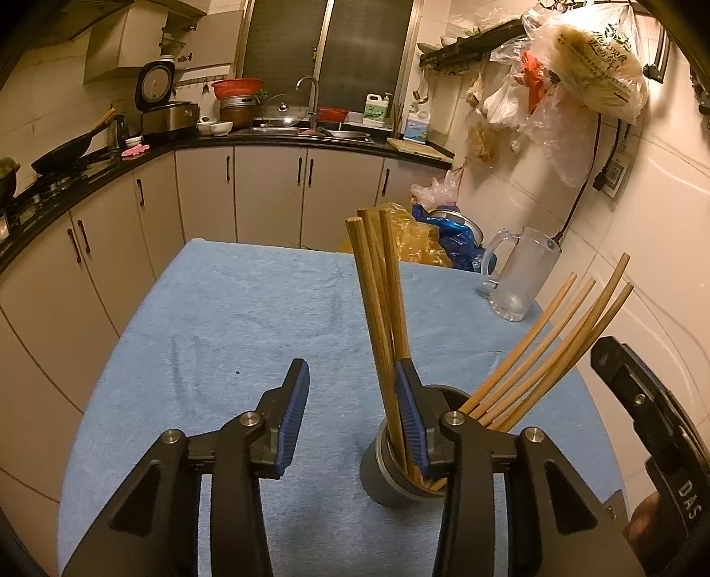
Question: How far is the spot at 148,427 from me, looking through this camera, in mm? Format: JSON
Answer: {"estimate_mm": 191}

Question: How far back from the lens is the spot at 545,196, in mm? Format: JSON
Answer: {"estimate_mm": 592}

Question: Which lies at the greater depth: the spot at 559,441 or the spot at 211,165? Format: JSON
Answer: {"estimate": "spot at 211,165"}

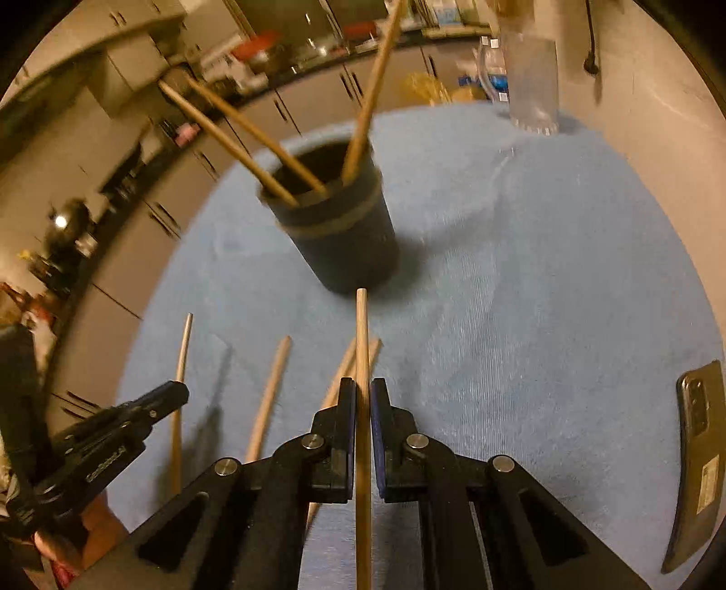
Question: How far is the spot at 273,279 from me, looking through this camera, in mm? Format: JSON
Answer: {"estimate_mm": 264}

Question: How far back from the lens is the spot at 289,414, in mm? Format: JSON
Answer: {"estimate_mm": 187}

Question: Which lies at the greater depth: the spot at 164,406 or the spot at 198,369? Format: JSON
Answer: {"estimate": "spot at 198,369"}

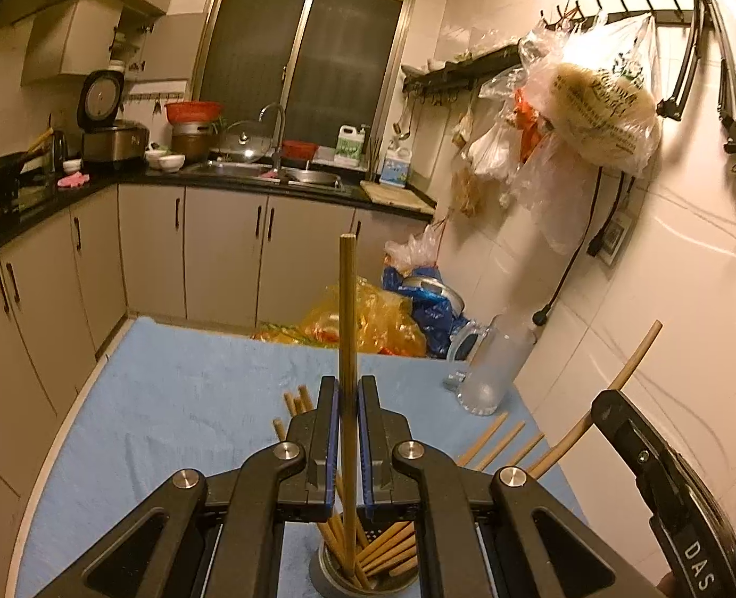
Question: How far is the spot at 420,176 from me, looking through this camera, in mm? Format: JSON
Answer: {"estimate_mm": 1539}

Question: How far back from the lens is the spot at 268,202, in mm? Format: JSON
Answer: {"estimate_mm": 1264}

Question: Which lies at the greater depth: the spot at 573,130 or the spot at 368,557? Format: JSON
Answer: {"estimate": "spot at 573,130"}

